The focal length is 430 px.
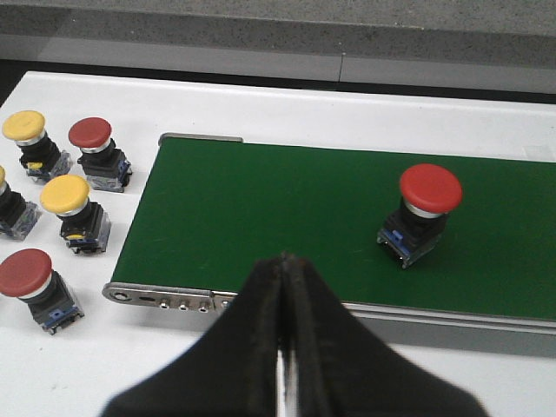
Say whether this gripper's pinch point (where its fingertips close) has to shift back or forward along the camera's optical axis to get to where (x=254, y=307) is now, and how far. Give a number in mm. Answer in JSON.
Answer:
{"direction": "back", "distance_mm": 33}

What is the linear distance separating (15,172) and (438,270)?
1.411 feet

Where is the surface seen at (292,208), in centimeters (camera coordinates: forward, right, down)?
(35.4, 1.1, 1.4)

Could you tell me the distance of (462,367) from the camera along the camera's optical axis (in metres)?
0.342

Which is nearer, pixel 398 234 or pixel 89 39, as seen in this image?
pixel 398 234

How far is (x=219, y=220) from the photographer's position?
34.6 centimetres

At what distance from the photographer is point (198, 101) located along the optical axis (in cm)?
53.6

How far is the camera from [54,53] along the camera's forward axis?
549 mm

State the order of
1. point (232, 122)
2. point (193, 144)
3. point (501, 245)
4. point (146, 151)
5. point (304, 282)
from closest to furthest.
point (304, 282) → point (501, 245) → point (193, 144) → point (146, 151) → point (232, 122)

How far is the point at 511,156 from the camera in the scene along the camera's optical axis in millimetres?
481

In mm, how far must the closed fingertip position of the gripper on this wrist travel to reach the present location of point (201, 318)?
269

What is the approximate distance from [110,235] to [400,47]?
14.66 inches

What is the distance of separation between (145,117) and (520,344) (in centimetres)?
44.7

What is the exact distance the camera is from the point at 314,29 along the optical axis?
480 millimetres

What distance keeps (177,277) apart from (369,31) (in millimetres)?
338

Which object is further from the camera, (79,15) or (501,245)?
(79,15)

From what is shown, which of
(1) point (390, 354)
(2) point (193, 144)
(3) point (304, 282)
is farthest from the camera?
(2) point (193, 144)

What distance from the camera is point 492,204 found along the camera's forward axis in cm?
35.6

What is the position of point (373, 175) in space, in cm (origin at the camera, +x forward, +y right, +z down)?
(37.7, 8.3, -1.4)

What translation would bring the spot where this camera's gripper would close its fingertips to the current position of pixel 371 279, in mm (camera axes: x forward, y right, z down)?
(197, 68, 32)

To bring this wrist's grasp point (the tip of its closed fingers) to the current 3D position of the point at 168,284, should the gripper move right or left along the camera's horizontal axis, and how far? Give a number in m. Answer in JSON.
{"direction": "left", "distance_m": 0.079}

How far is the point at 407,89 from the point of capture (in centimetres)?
54.7

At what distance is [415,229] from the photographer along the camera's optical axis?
0.986 feet

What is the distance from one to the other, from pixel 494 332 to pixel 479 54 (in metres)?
0.305

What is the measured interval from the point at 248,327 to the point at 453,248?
0.290 meters

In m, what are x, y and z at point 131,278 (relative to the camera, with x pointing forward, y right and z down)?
(0.312, -0.107, 0.064)

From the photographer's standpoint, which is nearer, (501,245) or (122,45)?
(501,245)
